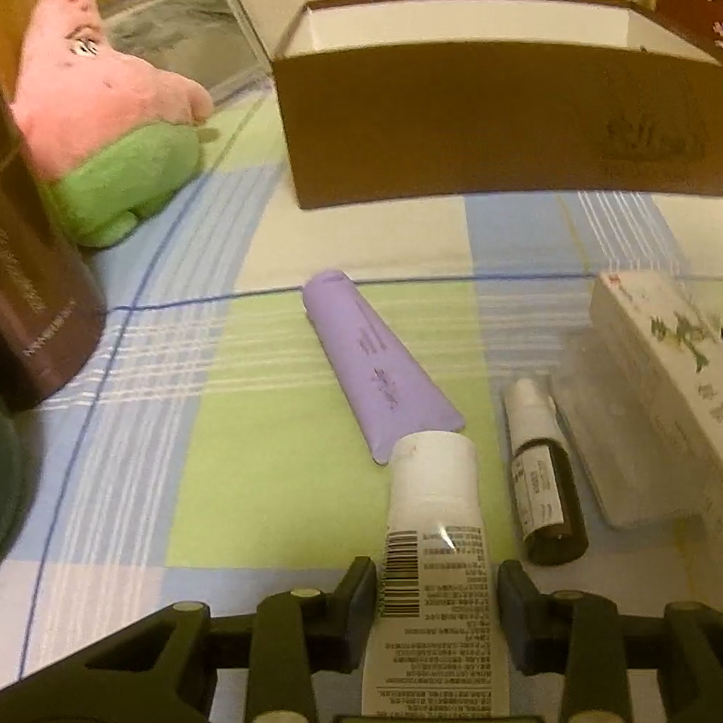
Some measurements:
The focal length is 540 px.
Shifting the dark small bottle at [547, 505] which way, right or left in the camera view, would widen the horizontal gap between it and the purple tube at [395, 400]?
Right.

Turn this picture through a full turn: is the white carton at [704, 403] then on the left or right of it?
Right.

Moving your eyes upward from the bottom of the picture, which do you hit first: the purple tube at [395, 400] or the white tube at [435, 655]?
The white tube.

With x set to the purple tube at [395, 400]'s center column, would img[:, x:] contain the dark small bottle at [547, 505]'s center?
Yes.

